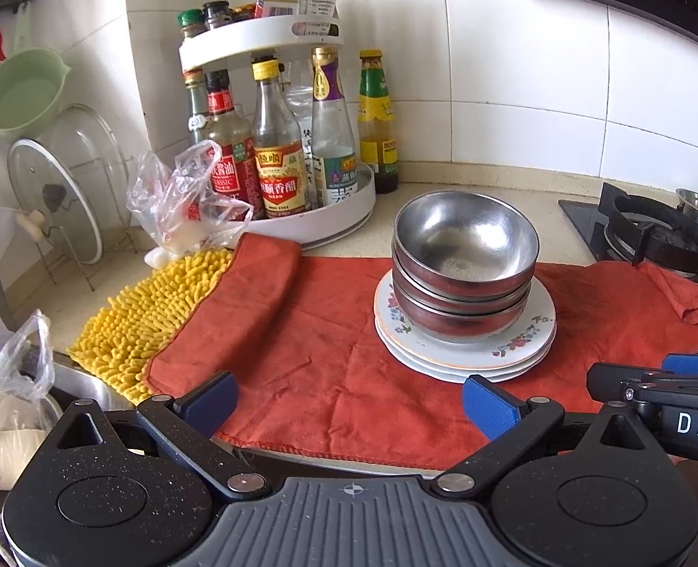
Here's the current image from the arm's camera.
> please estimate depth for point <488, 189>
Options: 31.4 centimeters | 65.6 centimeters | 137.0 centimeters
65.6 centimeters
> Is point <233, 502> more in the foreground than point <466, 312>?
Options: Yes | No
Yes
> From the camera's point of view, is point <393, 338> or point <383, 100> farther away?
Options: point <383, 100> | point <393, 338>
point <383, 100>
> From the camera's point of view, is point <169, 126> more than 30 centimeters away?
Options: No | Yes
Yes
> Determine whether point <151, 164> is positioned at a distance of less than 30 centimeters from the camera.
Options: No | Yes
No
> how far is point <383, 100> from point <151, 164> in real life
Options: 74.8 centimeters | 41.6 centimeters
41.6 centimeters
